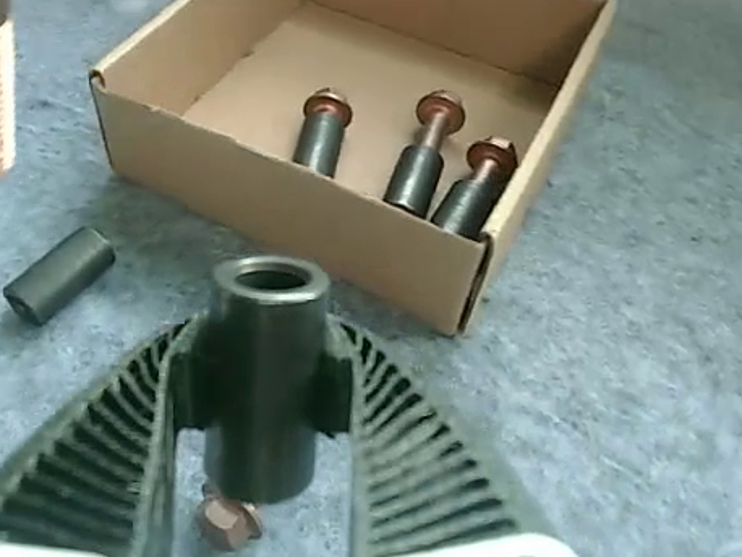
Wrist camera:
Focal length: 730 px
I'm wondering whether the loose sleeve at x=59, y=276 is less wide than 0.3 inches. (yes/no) no
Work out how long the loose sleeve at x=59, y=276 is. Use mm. 38 millimetres
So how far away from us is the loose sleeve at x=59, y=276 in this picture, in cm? 24.3 centimetres
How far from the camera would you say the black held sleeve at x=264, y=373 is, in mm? 113 millimetres
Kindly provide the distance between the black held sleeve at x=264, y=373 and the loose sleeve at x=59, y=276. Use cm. 15.0 centimetres
